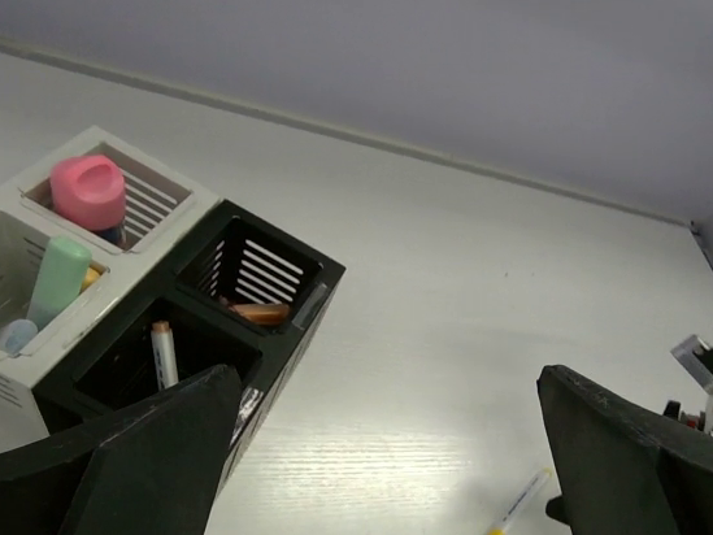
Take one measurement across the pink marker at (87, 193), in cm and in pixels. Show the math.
True size ~ 4.6 cm
Edge pixels: (87, 156), (87, 229)
Apparent size = 229 - 156 = 73 px
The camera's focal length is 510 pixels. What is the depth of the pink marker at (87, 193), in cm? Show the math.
Distance from the camera = focal length * true size / apparent size = 510 * 4.6 / 73 = 32.1 cm
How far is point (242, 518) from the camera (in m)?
0.388
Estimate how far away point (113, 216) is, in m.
0.337
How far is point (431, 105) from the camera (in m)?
0.712
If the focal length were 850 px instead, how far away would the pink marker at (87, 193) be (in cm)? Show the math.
Distance from the camera = focal length * true size / apparent size = 850 * 4.6 / 73 = 53.6 cm
